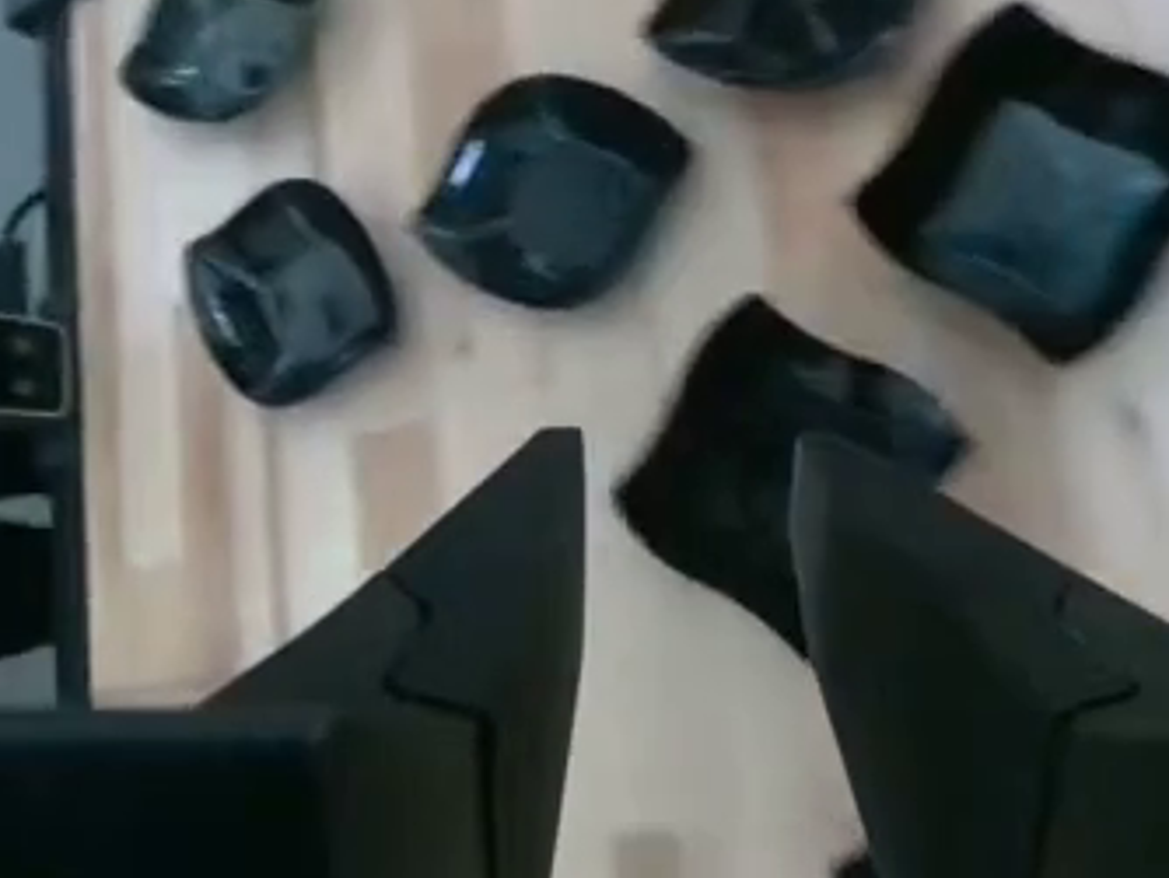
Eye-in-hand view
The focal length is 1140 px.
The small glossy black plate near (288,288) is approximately 7.7 cm in width.
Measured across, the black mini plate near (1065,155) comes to 8.3 cm.
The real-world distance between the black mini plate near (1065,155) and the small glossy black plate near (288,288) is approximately 28.5 cm.
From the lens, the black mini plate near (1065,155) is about 34.2 cm away.
